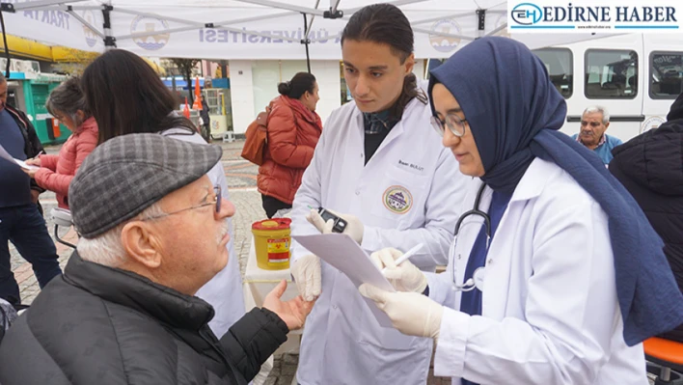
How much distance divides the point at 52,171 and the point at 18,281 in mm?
2356

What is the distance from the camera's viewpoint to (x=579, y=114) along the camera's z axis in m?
8.51

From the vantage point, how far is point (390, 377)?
1.82 meters

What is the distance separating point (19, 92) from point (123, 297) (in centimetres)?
2009

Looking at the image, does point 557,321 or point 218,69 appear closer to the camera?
point 557,321

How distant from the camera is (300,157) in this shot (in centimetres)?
413

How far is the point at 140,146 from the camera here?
1054mm

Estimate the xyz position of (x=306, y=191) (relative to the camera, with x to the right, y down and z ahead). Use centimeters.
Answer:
(-18, 0, 221)

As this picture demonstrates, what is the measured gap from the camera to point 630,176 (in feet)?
8.15

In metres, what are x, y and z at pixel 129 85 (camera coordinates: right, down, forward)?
(-0.92, -0.46, 1.91)

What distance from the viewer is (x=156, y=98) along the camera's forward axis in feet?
6.36

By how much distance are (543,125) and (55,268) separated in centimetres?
409

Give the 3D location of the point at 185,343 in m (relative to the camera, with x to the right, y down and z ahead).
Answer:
(-0.37, 0.36, 1.05)

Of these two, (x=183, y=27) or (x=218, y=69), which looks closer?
(x=183, y=27)

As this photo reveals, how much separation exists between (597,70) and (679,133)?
7.17m

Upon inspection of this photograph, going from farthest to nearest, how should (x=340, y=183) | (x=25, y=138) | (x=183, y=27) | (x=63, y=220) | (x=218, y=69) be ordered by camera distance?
(x=218, y=69)
(x=183, y=27)
(x=25, y=138)
(x=63, y=220)
(x=340, y=183)

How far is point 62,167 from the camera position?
2.77 metres

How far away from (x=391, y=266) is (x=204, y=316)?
61 cm

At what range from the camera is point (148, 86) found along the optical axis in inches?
75.9

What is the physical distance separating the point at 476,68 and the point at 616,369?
85 cm

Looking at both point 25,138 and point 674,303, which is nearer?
point 674,303

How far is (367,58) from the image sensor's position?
1.81m

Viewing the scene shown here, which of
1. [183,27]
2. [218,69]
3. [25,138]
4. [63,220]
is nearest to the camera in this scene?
[63,220]
